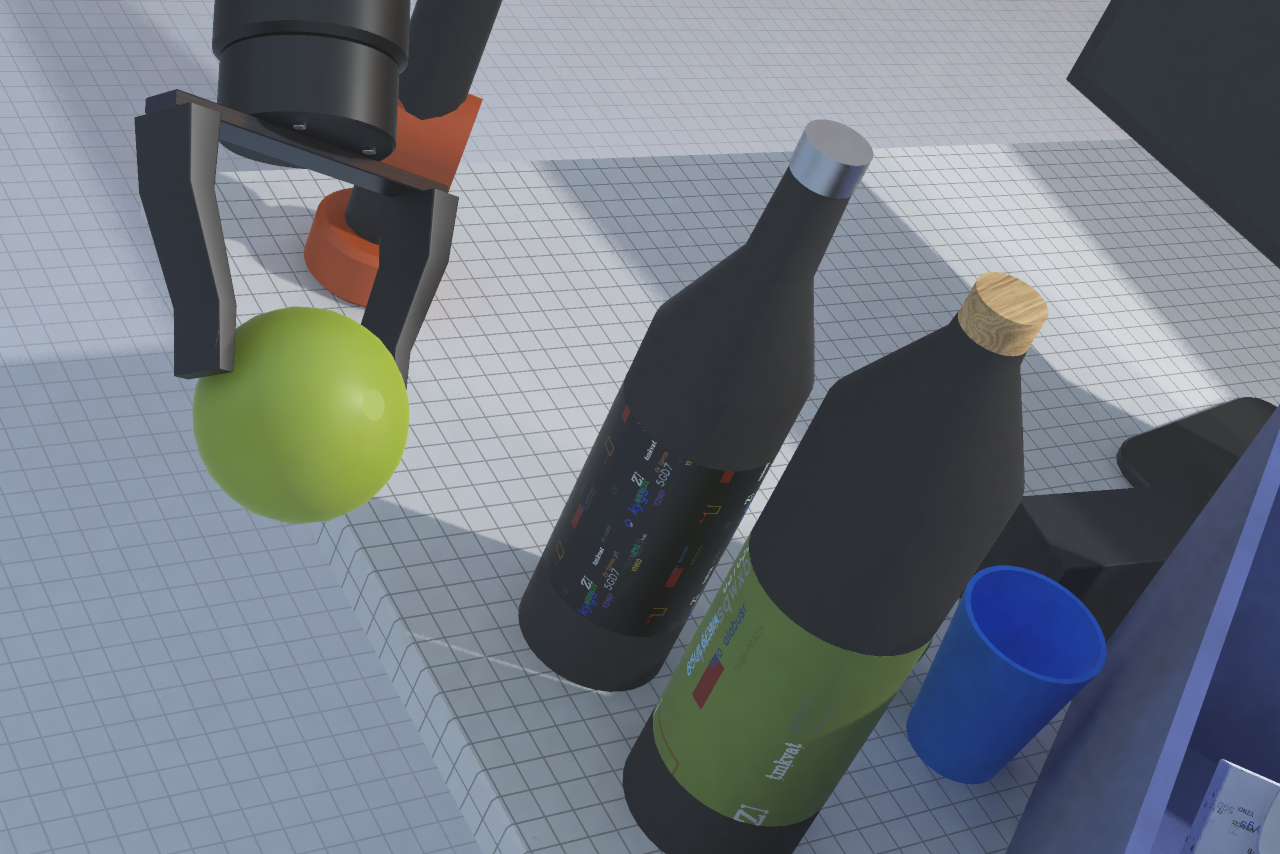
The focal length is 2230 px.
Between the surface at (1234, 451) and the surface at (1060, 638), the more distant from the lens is the surface at (1234, 451).
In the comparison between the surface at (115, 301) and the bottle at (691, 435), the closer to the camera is the bottle at (691, 435).
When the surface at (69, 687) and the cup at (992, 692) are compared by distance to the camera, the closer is the cup at (992, 692).
